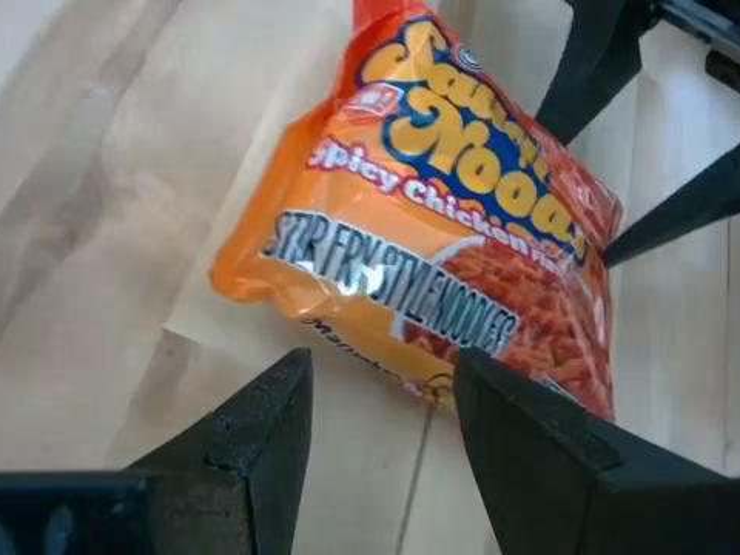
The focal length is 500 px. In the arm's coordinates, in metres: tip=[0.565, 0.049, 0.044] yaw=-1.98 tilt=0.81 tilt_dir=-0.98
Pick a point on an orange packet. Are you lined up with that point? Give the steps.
Orange packet: pixel (444, 232)
Spot straight below the gripper: (310, 385)
Gap right in the picture ≈ 0.019 m
Gap up in the picture ≈ 0.036 m
Picture right, in the arm's axes = (cos(yaw), sin(yaw)) = (cos(-1.98), sin(-1.98)) = (-0.398, -0.917)
Picture up, in the arm's axes = (-sin(yaw), cos(yaw)) = (0.917, -0.398)
Move = gap right * picture right + gap up * picture up = 0.019 * (-0.398, -0.917) + 0.036 * (0.917, -0.398) = (0.025, -0.032) m
Target = tip + move = (0.565, 0.049) + (0.025, -0.032) = (0.590, 0.017) m
Length of the move = sqrt(0.025^2 + (-0.032)^2) = 0.041 m
Lined up (within 0.02 m)? 0.041 >= 0.02, so no
